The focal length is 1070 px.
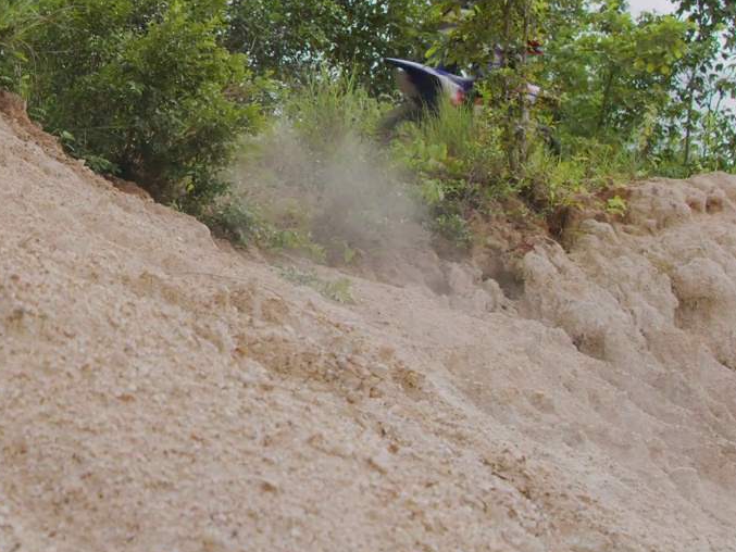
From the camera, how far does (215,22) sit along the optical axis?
536 centimetres

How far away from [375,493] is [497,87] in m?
4.57

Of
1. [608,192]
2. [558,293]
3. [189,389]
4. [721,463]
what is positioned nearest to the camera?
[189,389]

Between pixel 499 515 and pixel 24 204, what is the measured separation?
2.01 m

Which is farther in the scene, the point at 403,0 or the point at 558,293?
the point at 403,0

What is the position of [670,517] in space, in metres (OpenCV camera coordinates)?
(1.04, 0.84, 3.78)

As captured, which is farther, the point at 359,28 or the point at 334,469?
the point at 359,28

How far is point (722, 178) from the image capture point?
7.49m

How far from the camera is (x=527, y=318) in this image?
5.94 m

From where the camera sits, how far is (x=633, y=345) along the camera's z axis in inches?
225

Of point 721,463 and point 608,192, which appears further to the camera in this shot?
point 608,192

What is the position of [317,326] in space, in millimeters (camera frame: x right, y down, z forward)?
(-181, 181, 3855)

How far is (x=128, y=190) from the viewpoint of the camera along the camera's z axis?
500 cm

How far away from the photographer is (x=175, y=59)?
5.14 metres

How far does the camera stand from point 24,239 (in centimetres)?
346

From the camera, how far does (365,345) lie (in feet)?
12.8

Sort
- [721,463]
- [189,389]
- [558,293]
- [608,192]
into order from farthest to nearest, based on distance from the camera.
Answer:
[608,192], [558,293], [721,463], [189,389]

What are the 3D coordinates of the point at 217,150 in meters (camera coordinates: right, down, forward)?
(-0.76, -0.64, 5.40)

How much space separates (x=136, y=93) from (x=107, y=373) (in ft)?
8.12

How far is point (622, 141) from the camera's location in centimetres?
830

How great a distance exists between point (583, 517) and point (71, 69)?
346 cm

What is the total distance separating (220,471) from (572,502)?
1.22 m

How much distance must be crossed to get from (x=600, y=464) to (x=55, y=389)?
83.8 inches
